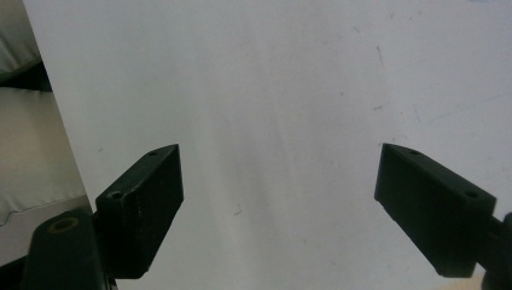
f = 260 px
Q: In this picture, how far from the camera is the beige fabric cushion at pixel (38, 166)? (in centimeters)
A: 30.4 cm
